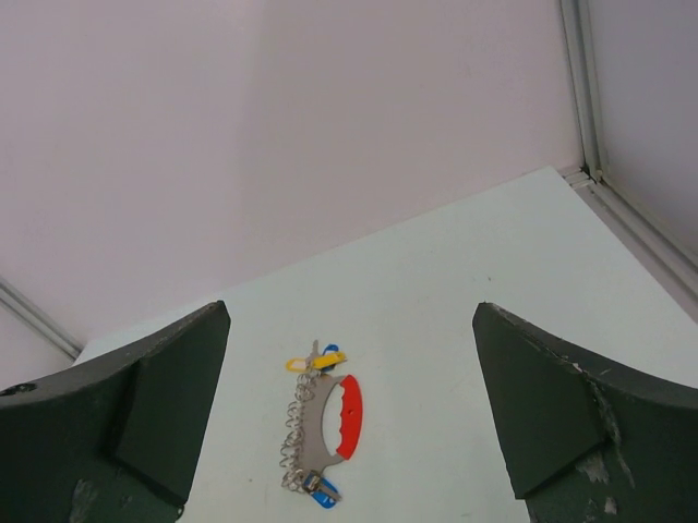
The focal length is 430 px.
[request] Which one is more in the foreground, the point at (17, 384) or the point at (375, 295)?
[reply] I'd say the point at (375, 295).
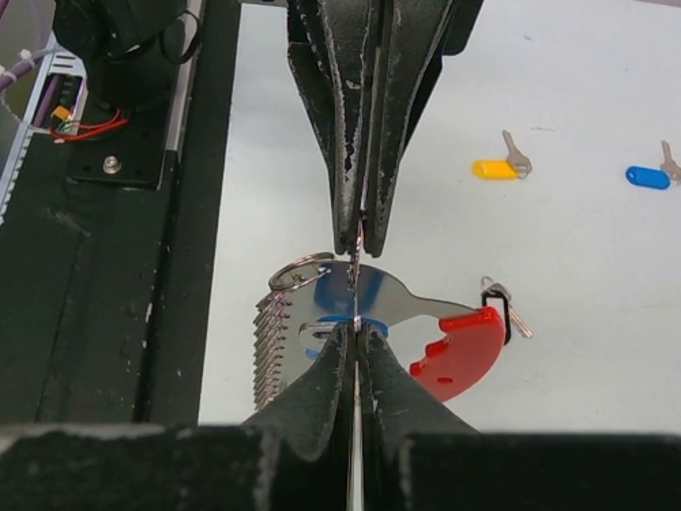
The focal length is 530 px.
[request] Which one is more in the foreground, the point at (154, 383) or the point at (101, 102)?
[reply] I'd say the point at (154, 383).
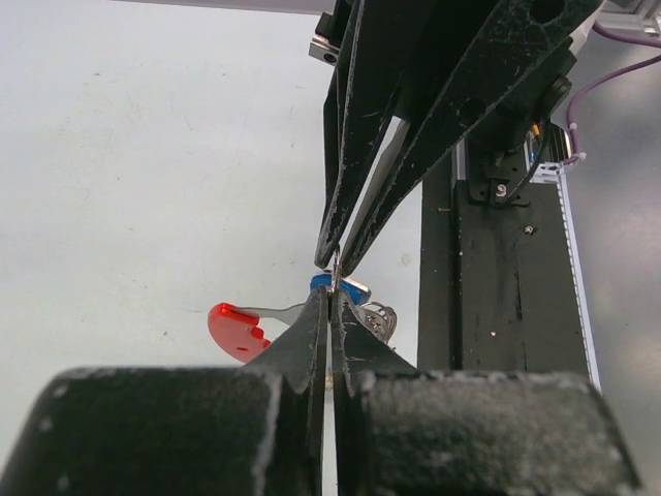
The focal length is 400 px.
[request] Which one is more in the foreground, the point at (131, 250) or the point at (100, 456)?
[reply] I'd say the point at (100, 456).
